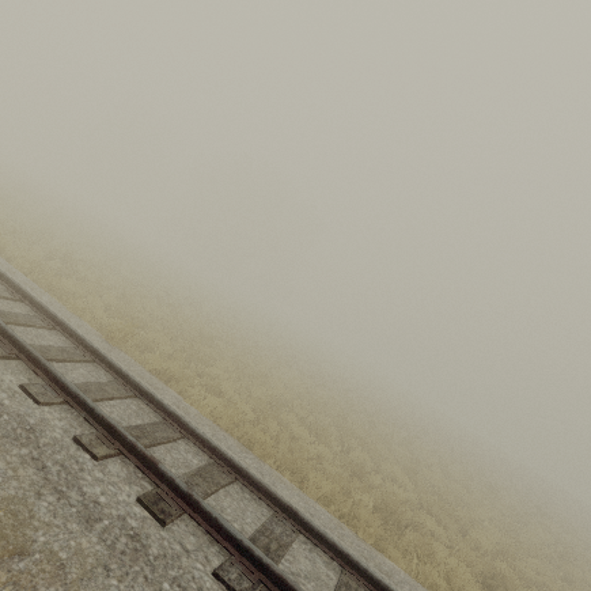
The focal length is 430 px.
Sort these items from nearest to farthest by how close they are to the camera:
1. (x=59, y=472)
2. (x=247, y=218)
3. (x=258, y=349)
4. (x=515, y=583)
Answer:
(x=59, y=472) < (x=515, y=583) < (x=258, y=349) < (x=247, y=218)

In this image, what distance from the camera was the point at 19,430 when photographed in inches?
179

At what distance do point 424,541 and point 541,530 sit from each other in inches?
428

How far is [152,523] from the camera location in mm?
4339

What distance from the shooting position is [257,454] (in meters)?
8.30

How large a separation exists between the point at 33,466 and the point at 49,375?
5.44 feet

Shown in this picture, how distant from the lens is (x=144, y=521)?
14.1ft

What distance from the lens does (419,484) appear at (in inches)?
552

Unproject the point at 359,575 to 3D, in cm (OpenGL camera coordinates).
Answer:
(78, -358, -571)

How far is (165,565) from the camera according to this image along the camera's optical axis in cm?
398

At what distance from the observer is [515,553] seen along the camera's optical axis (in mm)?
13713

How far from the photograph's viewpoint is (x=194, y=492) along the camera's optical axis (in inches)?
193

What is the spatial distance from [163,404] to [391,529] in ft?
20.4

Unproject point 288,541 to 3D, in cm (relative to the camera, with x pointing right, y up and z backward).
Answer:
(-12, -309, -551)

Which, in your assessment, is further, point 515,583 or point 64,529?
point 515,583

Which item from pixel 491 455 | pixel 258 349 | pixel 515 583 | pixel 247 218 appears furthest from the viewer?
pixel 247 218

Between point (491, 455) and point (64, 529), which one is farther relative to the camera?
point (491, 455)

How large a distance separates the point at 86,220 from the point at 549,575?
3374cm

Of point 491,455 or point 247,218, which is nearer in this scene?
point 491,455
